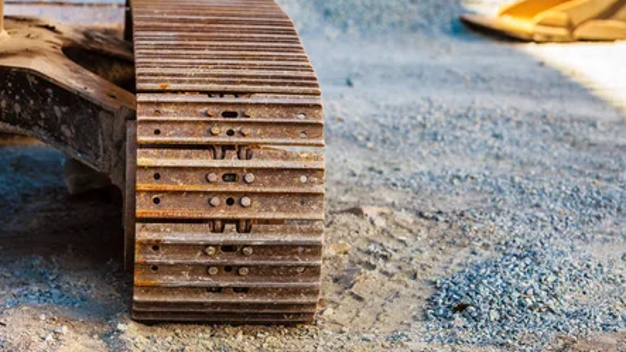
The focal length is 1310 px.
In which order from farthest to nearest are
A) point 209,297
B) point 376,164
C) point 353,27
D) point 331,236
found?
1. point 353,27
2. point 376,164
3. point 331,236
4. point 209,297

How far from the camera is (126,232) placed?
351 centimetres

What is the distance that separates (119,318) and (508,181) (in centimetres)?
217

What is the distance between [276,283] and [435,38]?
5776mm

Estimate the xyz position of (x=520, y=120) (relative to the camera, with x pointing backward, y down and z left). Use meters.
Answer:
(-6.34, -0.27, -1.01)

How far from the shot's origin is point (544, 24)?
8.67 m

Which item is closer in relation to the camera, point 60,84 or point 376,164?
point 60,84

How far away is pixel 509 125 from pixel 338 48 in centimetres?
232

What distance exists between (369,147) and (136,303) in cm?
259

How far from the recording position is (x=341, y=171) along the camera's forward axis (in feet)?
17.2

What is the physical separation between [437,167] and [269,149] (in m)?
2.16

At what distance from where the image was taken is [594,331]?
347 cm

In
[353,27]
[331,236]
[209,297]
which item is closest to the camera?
[209,297]

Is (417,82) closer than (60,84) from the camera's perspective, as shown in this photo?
No

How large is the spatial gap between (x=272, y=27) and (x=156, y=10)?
400 millimetres

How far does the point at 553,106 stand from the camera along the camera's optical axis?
6.71 meters

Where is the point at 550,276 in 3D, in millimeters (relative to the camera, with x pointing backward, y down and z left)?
(-3881, 297, -704)

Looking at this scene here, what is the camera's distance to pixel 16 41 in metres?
4.08

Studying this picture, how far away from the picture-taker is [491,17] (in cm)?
917

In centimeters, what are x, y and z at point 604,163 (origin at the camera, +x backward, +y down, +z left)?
(-552, -5, -123)

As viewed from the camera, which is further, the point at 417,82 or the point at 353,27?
the point at 353,27

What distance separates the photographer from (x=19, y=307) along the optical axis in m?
3.42

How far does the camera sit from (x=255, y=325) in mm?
3433
